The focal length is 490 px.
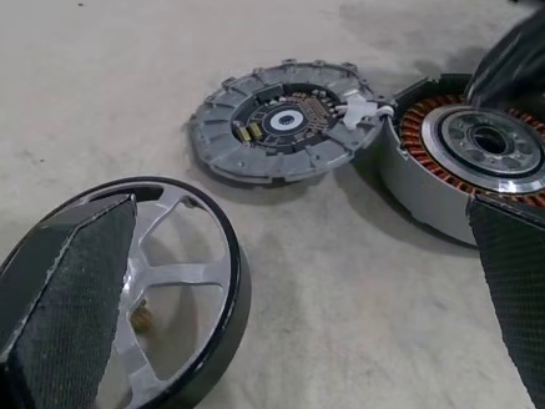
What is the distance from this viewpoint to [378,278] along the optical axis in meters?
0.196

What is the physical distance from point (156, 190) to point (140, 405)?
7.4 centimetres

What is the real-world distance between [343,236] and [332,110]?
66 mm

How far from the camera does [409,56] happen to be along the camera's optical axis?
12.19 inches

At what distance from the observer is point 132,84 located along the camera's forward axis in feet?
0.888

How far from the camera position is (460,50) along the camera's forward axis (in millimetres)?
321

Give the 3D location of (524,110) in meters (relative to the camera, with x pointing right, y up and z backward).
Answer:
(0.125, 0.047, -0.241)

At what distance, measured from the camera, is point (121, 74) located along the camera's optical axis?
0.907 feet

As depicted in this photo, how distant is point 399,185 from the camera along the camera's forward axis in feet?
0.700

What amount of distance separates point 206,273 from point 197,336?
0.072 ft

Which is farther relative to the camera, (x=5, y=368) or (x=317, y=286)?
(x=317, y=286)

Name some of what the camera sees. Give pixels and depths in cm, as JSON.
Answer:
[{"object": "spoked rotor", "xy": [172, 281], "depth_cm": 17.3}]

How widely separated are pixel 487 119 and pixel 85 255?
20.8cm

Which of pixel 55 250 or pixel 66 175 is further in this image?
pixel 66 175

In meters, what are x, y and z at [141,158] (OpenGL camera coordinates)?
(-0.062, 0.022, -0.231)

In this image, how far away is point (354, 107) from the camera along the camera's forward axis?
229 millimetres

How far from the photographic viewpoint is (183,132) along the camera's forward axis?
0.246m

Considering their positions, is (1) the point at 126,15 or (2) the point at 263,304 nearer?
(2) the point at 263,304
